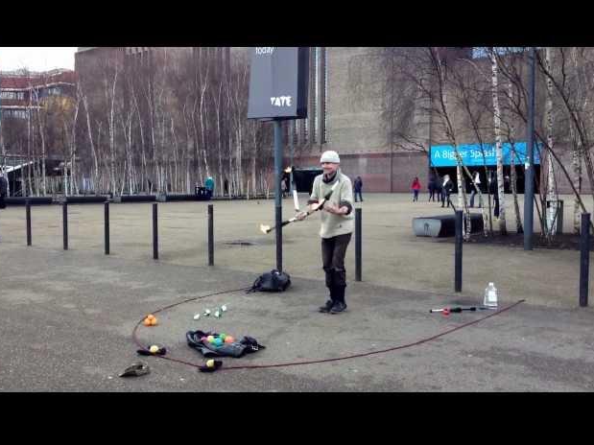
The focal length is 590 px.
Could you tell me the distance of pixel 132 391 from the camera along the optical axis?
4.27 metres

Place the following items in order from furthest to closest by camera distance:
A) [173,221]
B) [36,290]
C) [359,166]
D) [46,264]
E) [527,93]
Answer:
[359,166], [173,221], [527,93], [46,264], [36,290]

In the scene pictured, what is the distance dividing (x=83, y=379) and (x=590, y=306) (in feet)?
18.9

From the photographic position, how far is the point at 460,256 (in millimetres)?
8062

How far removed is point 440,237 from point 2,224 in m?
13.8

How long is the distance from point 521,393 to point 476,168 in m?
47.7

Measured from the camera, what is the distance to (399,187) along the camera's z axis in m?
54.4

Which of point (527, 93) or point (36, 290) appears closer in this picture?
point (36, 290)

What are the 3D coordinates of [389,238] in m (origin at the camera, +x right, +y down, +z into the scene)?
(2.30, 0.40, 14.78)

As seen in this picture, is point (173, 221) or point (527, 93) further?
point (173, 221)

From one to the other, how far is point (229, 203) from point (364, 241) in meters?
23.5

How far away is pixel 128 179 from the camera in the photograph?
49278 mm

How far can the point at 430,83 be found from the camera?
1504 cm

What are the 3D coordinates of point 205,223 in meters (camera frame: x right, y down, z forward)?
(-3.01, 0.05, 19.51)

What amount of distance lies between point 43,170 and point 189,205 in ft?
35.4

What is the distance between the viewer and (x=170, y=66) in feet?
150

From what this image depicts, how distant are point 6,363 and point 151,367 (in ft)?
3.98

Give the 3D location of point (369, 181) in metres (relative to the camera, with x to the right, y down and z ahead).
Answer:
(6.90, -3.86, 55.93)

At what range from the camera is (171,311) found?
7012 millimetres

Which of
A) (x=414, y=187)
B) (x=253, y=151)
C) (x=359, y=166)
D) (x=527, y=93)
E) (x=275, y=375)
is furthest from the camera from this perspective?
(x=359, y=166)

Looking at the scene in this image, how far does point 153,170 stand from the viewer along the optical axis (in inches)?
1986

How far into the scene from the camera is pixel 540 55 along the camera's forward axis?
12.1 m

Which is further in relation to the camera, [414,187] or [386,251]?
[414,187]
